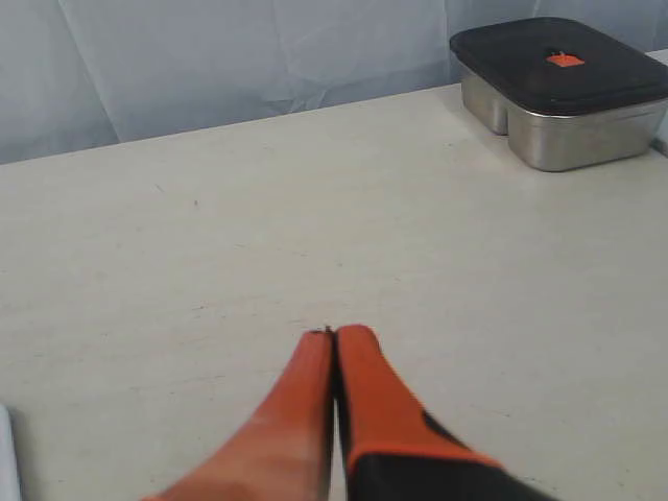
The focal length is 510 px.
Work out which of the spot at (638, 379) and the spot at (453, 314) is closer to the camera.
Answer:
The spot at (638, 379).
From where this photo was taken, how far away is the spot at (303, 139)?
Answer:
0.599 meters.
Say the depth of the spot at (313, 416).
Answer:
0.081 meters.
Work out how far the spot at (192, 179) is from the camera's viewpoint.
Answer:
0.547 meters.
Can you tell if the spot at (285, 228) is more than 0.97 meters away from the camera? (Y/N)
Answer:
N.
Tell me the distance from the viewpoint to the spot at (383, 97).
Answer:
0.674 meters.
